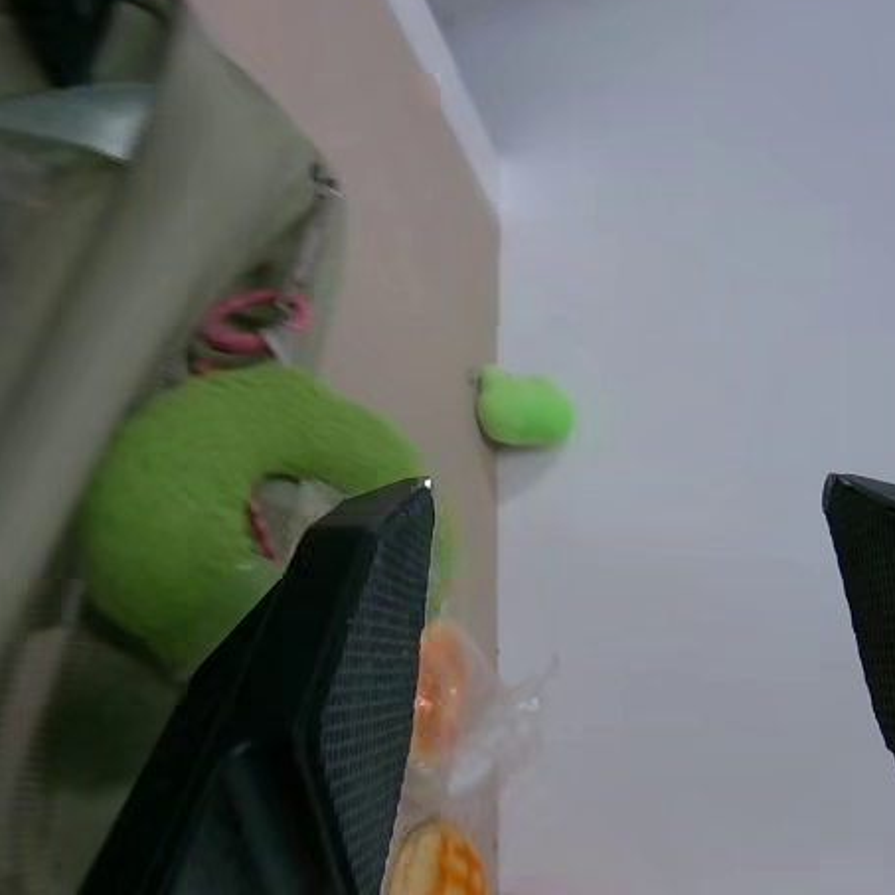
Query: How far should the jaws open to grab the green plush keychain seen at column 520, row 409?
Result: 9 cm
Query: Could you estimate how far the green plush keychain seen at column 520, row 409 is from the camera?
Result: 73 cm
